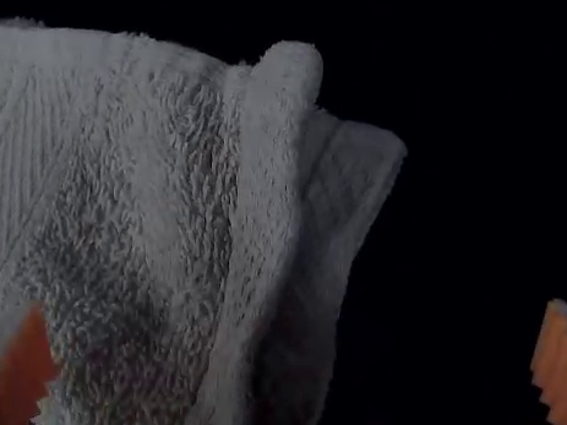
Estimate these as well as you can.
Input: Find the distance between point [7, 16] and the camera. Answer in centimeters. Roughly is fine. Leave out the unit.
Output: 19
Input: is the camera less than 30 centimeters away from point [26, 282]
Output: yes
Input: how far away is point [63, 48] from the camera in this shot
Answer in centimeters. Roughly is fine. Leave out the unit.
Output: 18
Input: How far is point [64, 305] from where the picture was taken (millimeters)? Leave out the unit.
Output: 156
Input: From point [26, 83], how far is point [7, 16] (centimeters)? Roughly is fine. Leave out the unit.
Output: 3
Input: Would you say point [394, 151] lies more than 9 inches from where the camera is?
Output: no
